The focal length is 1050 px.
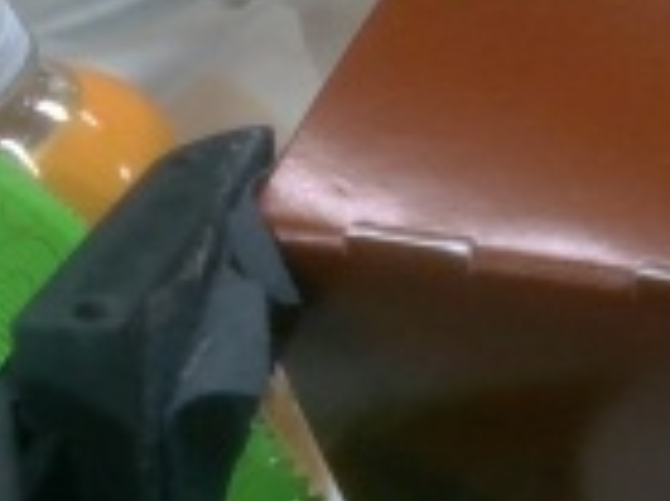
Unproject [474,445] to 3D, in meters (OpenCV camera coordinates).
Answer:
(0.013, 0.017, 0.095)

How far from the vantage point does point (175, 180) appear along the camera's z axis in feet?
0.287

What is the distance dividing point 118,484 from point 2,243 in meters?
0.060

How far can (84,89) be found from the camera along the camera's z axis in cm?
19.2

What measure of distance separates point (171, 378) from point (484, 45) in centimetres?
4.1

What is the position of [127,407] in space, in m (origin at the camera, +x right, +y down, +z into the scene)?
(-0.012, 0.009, 0.069)

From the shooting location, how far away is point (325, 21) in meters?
0.300

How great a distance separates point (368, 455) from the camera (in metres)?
0.103

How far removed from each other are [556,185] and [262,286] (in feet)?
0.078

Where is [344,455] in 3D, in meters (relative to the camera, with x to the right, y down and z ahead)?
(0.001, 0.019, 0.105)

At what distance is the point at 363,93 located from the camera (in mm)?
91

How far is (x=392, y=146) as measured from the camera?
8.6cm

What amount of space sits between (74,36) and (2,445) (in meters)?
0.211

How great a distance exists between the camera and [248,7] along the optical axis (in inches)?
10.04

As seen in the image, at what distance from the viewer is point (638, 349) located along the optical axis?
0.253 feet

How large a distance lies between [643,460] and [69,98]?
0.129 meters

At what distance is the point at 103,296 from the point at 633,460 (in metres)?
0.046

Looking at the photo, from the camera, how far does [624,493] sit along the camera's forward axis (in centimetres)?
9.3
